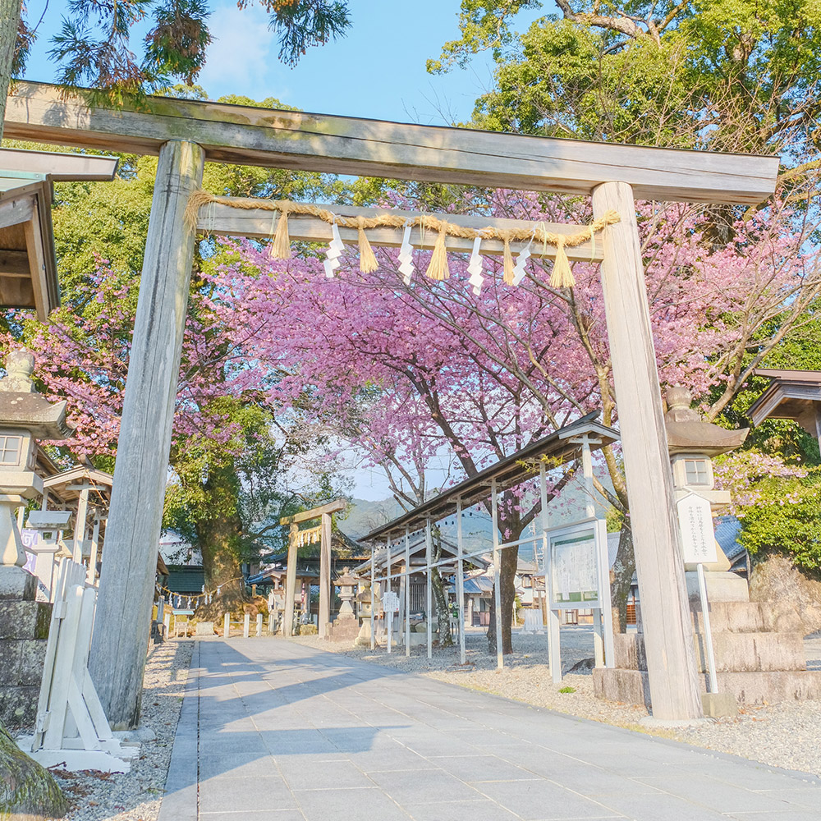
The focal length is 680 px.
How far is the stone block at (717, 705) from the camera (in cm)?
527.3
